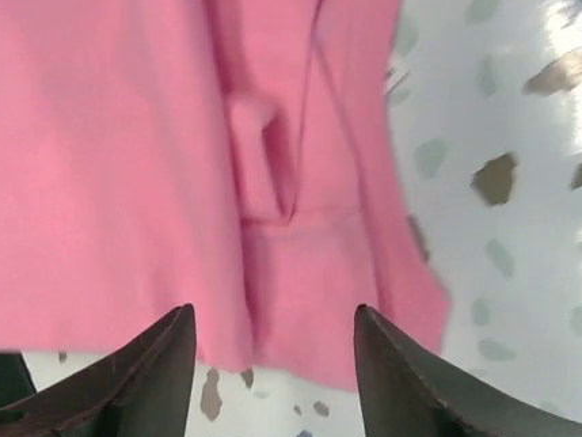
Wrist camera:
distance, fingertips to the pink cloth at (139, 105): 11 cm.
the small white label L/R of the fingertips: Right.
forward gap from fingertips along the gripper's axis to the small white label: 10 cm.
